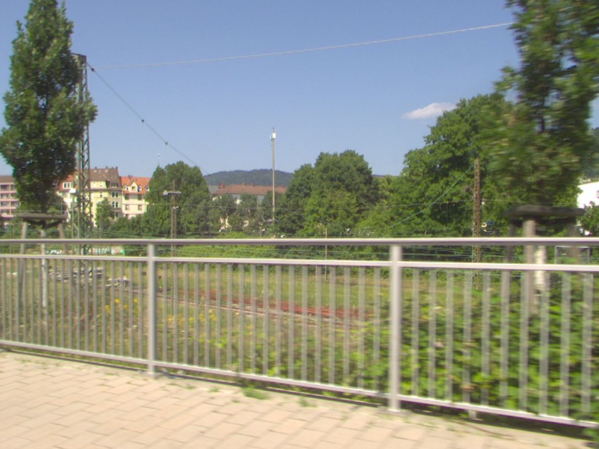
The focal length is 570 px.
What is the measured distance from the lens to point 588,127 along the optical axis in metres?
5.09

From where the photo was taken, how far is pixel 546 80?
513 cm

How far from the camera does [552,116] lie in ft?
17.4

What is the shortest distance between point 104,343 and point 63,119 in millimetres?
3462

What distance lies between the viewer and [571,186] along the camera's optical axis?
218 inches

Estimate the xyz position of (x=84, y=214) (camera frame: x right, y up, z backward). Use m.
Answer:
(-10.26, 0.47, -26.61)

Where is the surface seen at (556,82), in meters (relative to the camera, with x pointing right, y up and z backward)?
(2.24, 1.19, -5.26)

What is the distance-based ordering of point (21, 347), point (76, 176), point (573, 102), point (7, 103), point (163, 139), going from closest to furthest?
point (573, 102), point (21, 347), point (7, 103), point (76, 176), point (163, 139)

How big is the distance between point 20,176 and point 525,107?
279 inches

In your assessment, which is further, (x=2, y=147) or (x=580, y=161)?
(x=2, y=147)

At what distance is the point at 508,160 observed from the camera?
18.1ft

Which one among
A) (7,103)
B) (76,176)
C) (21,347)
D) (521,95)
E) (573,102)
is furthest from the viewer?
(76,176)

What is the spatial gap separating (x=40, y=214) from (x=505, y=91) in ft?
22.0

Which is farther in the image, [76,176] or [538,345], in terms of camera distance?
[76,176]

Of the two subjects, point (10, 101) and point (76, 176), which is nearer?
point (10, 101)

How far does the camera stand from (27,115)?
321 inches

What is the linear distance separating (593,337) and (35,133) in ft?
24.3

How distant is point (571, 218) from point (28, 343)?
5864mm

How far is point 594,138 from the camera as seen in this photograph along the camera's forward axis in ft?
16.8

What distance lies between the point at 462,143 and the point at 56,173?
7700 cm

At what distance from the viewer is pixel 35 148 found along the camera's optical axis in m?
8.22

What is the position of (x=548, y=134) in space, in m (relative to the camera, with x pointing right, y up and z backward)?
(2.27, 0.79, -5.47)

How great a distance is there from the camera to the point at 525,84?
5.35m
